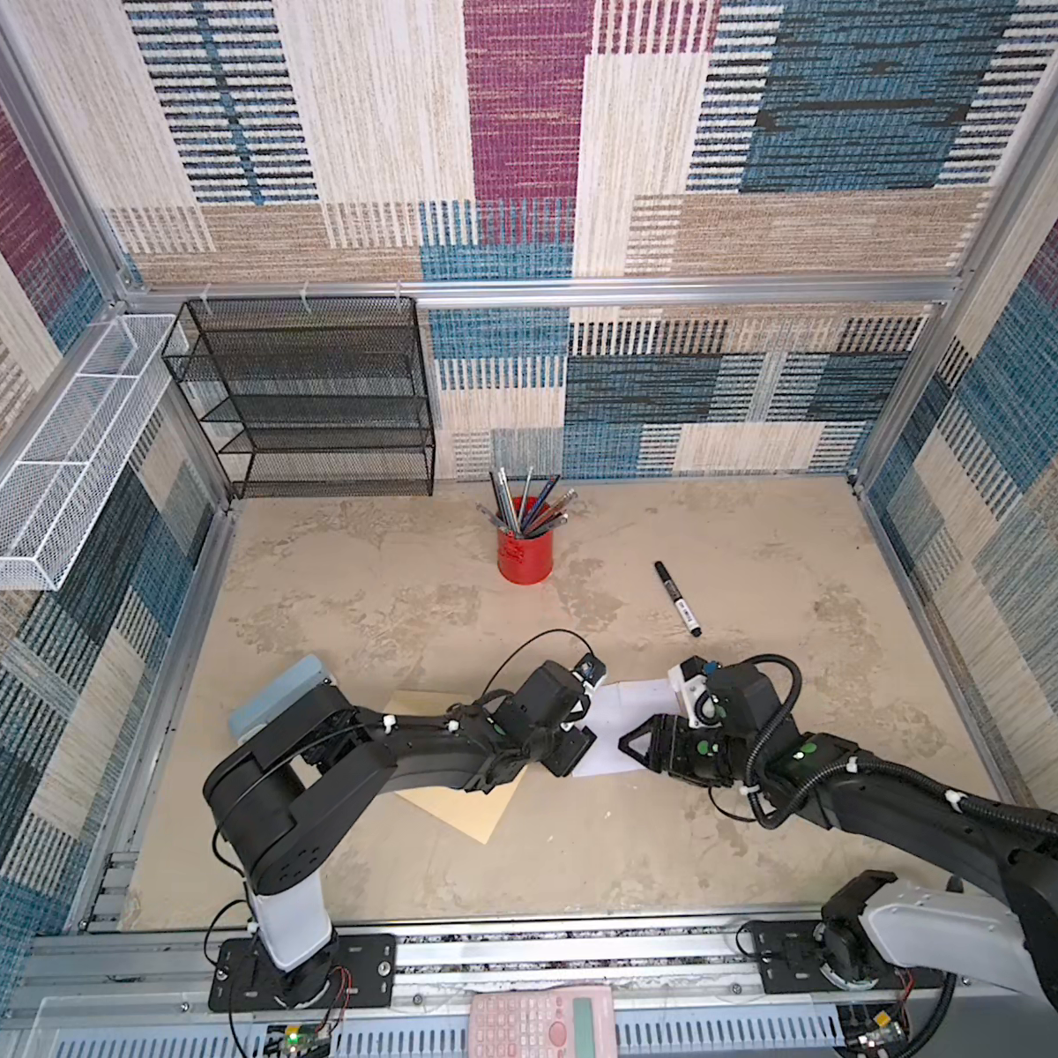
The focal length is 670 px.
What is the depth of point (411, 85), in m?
0.76
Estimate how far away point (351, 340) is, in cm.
103.8
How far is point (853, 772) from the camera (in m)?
0.60
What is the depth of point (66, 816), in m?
0.83
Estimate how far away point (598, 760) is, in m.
0.89
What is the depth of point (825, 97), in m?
0.78
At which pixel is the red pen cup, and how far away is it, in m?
(524, 558), 1.036 m
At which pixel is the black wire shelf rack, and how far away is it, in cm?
(293, 396), 110.5 cm
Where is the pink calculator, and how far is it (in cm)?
(535, 1023), 70.7 cm
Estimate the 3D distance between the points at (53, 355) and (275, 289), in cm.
28.8
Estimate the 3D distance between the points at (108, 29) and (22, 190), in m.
0.20
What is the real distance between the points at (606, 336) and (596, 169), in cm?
25.1
